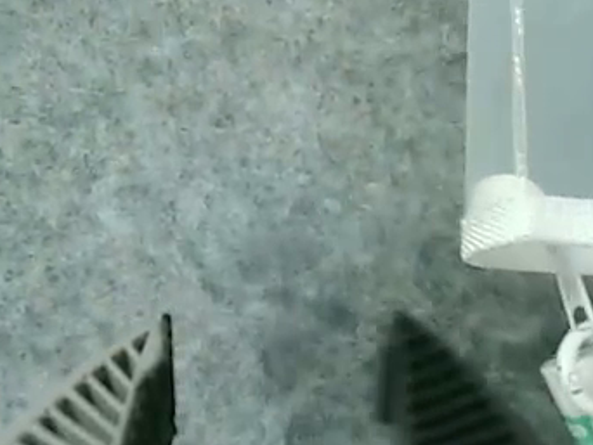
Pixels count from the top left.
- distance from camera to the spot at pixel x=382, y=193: 19.7 centimetres
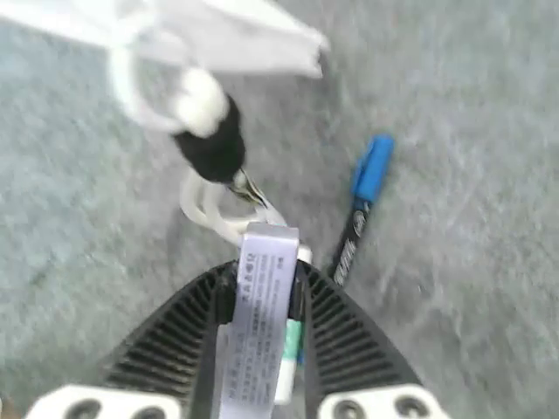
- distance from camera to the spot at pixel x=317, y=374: 8.6 centimetres
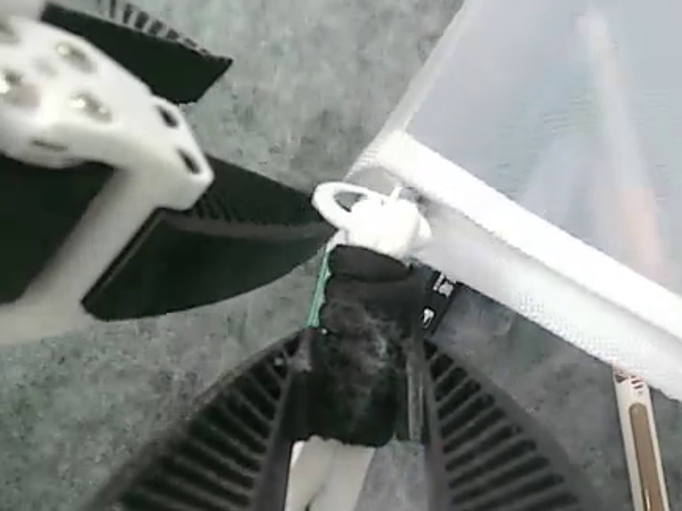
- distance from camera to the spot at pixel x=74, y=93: 9.5 centimetres
